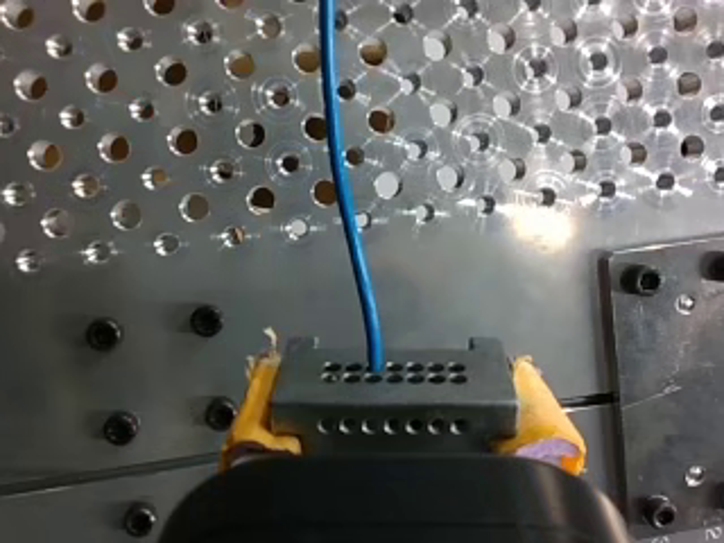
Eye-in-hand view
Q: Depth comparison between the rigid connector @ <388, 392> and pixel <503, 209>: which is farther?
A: pixel <503, 209>
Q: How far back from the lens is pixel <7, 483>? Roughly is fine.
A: 21 cm
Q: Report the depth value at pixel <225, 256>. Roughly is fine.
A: 21 cm
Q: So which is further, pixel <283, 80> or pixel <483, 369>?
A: pixel <283, 80>
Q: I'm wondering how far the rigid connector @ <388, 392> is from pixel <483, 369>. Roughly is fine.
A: 2 cm
